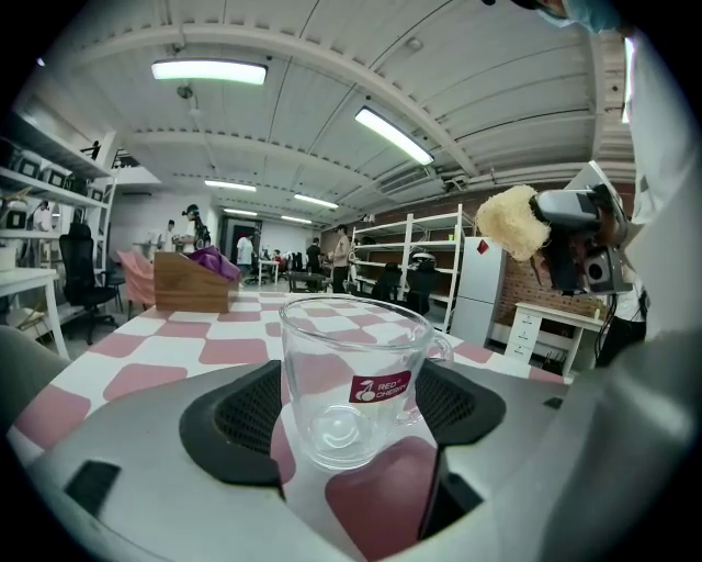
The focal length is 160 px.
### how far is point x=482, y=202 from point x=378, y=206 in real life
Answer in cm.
around 303.7 cm

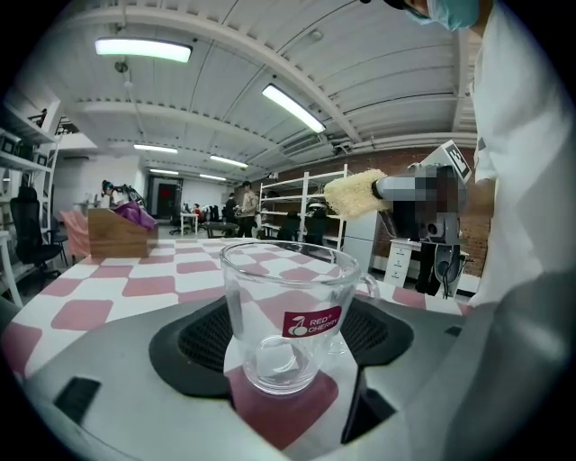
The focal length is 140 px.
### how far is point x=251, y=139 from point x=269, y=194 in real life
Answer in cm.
around 183.5 cm

